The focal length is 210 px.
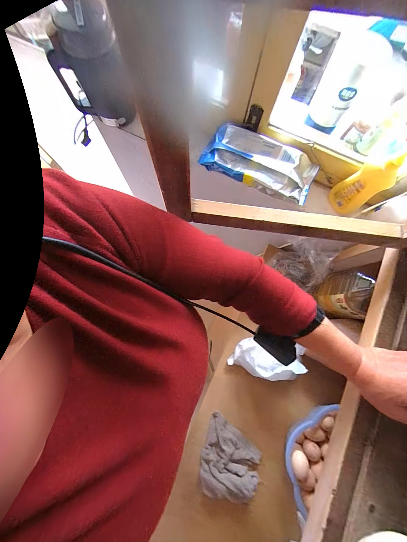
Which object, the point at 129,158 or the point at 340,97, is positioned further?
the point at 129,158

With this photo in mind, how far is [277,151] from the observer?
436 mm

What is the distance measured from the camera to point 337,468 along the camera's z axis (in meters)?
0.310

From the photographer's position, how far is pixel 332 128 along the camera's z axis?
498 mm

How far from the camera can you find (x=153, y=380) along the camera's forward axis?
7.94 inches

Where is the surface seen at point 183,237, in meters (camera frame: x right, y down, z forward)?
(-0.026, -0.041, 0.255)

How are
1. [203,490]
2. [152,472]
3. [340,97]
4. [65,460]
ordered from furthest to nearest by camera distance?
[203,490] → [340,97] → [152,472] → [65,460]

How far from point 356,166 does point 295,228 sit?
0.242m

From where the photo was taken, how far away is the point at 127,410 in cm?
17.9

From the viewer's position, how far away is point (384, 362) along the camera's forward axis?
0.309 m

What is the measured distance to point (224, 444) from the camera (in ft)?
1.846

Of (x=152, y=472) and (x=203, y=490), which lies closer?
(x=152, y=472)

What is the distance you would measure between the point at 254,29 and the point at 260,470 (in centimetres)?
89.6

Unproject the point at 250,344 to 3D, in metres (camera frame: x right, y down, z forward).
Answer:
(0.121, 0.190, 0.539)

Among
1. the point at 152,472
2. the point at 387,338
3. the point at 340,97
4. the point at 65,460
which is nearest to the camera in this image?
the point at 65,460

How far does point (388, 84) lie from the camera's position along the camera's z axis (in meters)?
0.401

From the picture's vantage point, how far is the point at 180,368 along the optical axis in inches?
9.15

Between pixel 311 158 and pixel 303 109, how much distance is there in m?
0.217

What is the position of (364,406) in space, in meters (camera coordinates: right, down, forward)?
(0.252, 0.213, 0.330)

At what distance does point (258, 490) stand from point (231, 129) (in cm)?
91.7

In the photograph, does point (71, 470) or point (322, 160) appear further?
point (322, 160)

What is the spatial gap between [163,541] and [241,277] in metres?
0.725

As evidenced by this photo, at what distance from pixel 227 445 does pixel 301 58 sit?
898 mm
